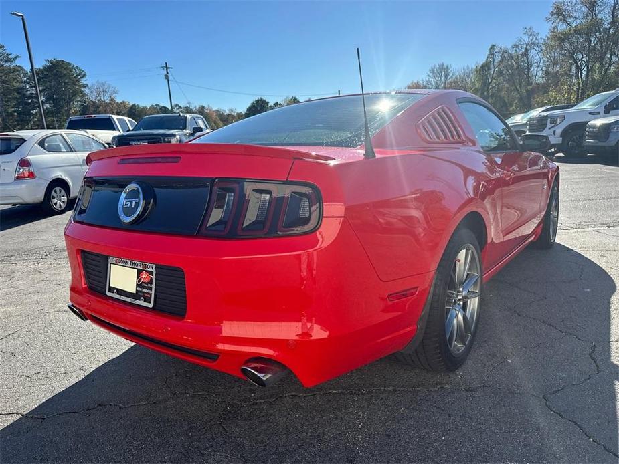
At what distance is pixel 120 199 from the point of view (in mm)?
2092

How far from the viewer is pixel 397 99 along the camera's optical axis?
2.72m

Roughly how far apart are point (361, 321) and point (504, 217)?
179 cm

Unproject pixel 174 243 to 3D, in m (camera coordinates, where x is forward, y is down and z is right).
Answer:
(1.81, 0.05, -0.55)

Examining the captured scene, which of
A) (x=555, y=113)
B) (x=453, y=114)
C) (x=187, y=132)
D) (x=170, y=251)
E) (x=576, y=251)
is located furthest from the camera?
(x=555, y=113)

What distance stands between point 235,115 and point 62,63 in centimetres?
2580

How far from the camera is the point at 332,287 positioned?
1.68 m

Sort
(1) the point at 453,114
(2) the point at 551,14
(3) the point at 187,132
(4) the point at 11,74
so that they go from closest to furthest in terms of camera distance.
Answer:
(1) the point at 453,114
(3) the point at 187,132
(2) the point at 551,14
(4) the point at 11,74

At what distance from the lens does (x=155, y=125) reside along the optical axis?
12.5m

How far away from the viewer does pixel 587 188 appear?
812cm

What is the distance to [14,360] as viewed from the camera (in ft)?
9.04

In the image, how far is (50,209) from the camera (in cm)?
764

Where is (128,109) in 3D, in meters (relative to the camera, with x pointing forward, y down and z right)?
(61.69, -17.21, -25.42)

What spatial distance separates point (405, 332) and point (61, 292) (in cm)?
327

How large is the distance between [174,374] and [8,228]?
593 cm

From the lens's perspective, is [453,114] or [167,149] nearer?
[167,149]

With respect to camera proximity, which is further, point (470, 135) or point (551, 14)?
point (551, 14)

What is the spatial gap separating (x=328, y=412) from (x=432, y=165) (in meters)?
1.33

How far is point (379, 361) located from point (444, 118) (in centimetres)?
152

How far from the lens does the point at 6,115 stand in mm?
45844

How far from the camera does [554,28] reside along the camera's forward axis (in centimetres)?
3159

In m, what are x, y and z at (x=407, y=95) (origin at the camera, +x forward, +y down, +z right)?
(2.80, -0.87, 0.62)

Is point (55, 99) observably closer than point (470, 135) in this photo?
No
